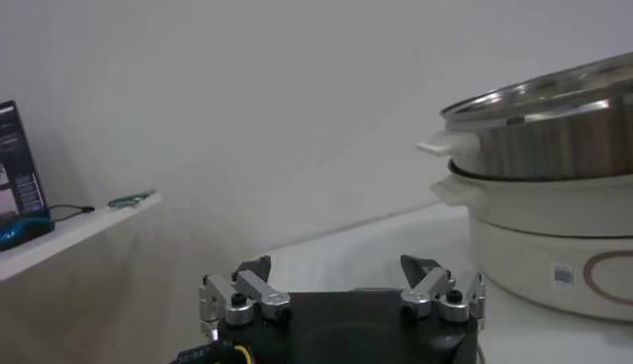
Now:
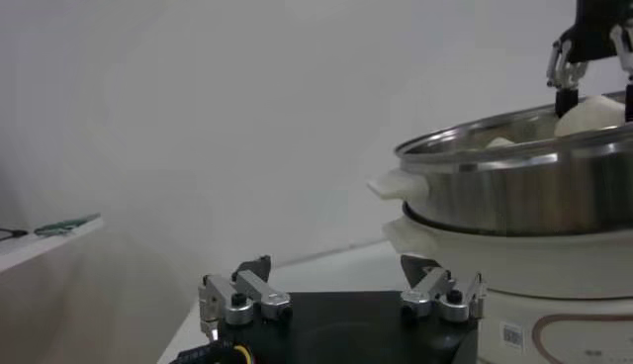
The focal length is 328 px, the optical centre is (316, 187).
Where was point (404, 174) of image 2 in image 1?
[453, 133]
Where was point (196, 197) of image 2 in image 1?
[241, 173]
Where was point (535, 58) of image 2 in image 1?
[577, 18]
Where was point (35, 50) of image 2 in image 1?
[90, 42]
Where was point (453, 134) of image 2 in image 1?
[497, 96]
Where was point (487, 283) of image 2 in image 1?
[537, 228]
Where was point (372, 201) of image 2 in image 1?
[409, 171]
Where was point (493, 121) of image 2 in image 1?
[539, 81]
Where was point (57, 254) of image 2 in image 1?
[119, 230]
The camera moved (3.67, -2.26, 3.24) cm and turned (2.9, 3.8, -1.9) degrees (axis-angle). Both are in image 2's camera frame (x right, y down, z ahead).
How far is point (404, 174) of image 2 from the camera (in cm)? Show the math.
Match in image 1: (453, 133)
Lens distortion: small
Corrected for the turn = (453, 133) rotated by (-2.9, -3.8, 1.9) degrees = (429, 155)
Parallax in x = 429 - 404 = 25 px
Pixels from centre = 429 - 316 = 113 px
Depth = (focal length * move right - pixels from centre * move ahead) / parallax = (328 * 3.67 - 113 * 3.24) / 25 = (1203.76 - 366.12) / 25 = 837.64 / 25 = 33.5 cm
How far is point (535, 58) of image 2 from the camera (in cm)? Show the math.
Match in image 1: (577, 18)
Lens distortion: small
Corrected for the turn = (577, 18) rotated by (-2.9, -3.8, 1.9) degrees = (543, 54)
Parallax in x = 543 - 535 = 8 px, too small to triangulate
Estimated depth ≈ 63.9 cm
